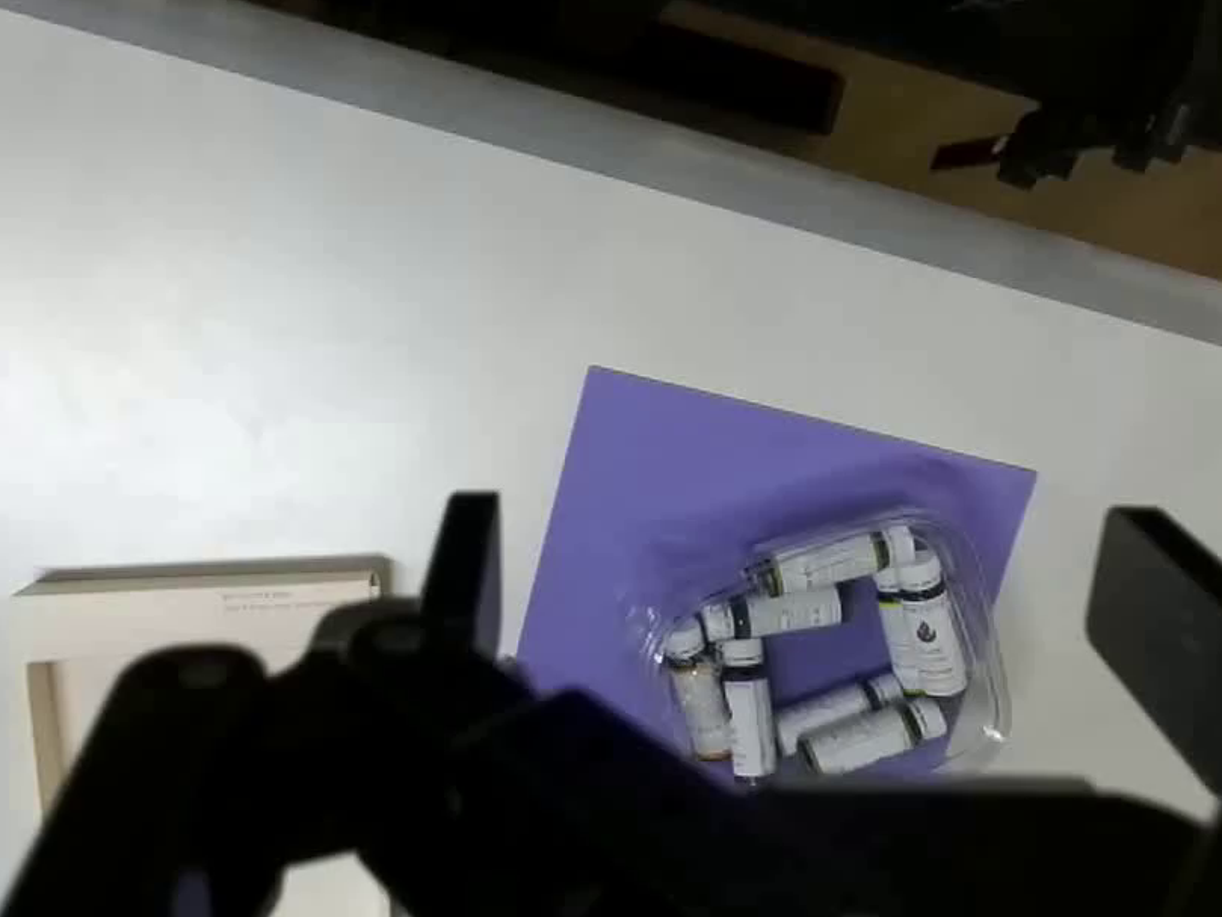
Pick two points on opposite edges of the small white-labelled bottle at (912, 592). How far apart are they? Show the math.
Actual span: about 9.5 cm
Edge pixels: (896, 525), (938, 695)
Span in pixels = sqrt((938 - 896)^2 + (695 - 525)^2) = 175 px
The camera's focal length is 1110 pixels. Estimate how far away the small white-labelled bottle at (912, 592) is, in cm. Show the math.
Distance = focal length * actual span / span in pixels = 1110 * 9.5 / 175 = 60.3 cm
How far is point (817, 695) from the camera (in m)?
0.618
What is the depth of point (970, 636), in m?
0.610
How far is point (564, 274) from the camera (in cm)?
57.6
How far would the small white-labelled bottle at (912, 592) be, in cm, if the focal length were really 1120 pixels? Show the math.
Distance = focal length * actual span / span in pixels = 1120 * 9.5 / 175 = 60.8 cm
